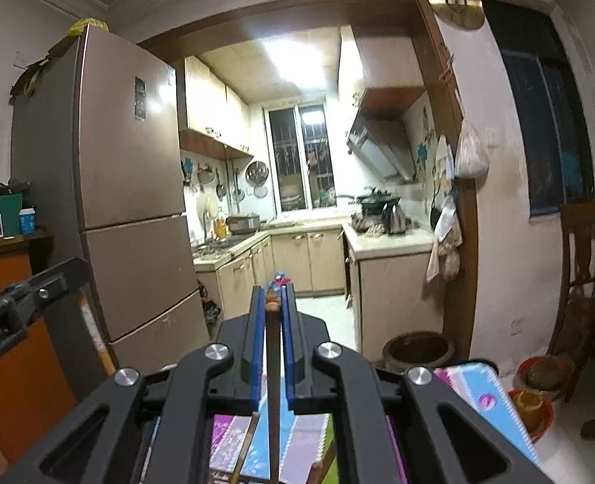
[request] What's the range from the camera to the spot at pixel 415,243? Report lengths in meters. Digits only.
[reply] 1.55
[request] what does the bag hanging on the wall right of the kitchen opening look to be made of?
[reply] thin white plastic
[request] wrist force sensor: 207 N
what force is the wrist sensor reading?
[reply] The wrist force sensor reads 207 N.
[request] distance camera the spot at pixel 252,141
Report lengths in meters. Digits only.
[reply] 3.36
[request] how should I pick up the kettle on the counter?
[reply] by its handle, keep it upright
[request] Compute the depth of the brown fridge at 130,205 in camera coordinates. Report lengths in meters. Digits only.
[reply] 0.86
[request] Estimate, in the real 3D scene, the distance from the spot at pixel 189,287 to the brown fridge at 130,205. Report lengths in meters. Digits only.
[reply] 0.47
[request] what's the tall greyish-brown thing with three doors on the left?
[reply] It's a fridge.
